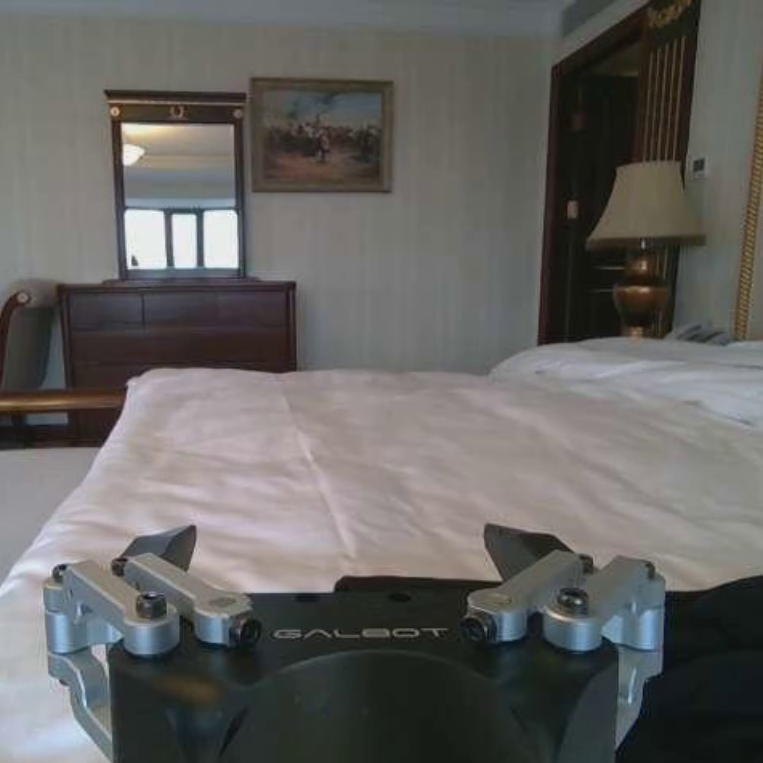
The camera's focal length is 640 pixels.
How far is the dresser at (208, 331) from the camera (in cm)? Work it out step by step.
True size ≈ 112.2 cm
Opposite edges: (63, 336), (293, 329)
Apparent size = √((293 − 63)² + (336 − 329)²) = 230 px
Distance from the camera = focal length × true size / apparent size = 640 × 112.2 / 230 = 312.2 cm
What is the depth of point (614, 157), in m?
3.535
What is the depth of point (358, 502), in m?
0.651
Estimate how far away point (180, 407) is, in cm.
121.4
